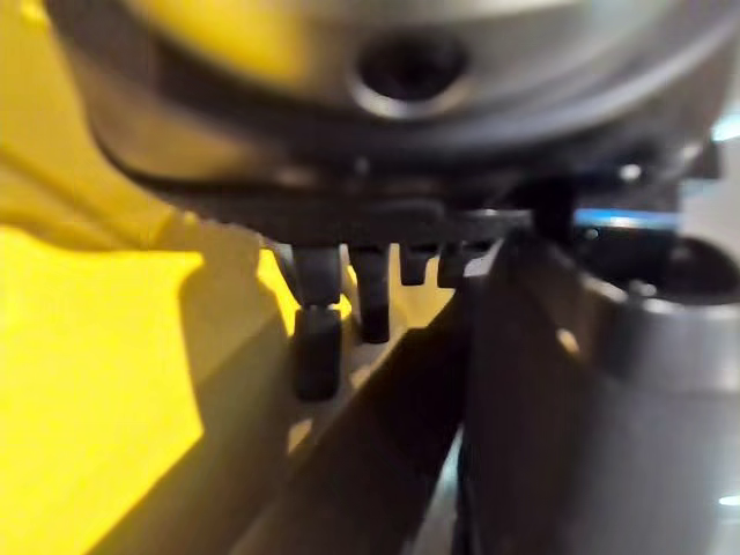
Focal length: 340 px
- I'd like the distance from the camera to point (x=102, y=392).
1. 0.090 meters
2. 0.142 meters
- 1
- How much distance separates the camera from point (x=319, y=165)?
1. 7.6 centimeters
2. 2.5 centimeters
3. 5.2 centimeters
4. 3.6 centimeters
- 3
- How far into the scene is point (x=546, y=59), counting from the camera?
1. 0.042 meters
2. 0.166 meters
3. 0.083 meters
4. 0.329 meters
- 1
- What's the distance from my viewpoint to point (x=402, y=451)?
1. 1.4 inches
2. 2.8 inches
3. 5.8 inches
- 2
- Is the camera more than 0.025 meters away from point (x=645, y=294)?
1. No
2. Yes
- 2
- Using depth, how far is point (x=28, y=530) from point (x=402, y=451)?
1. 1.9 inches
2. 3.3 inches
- 2
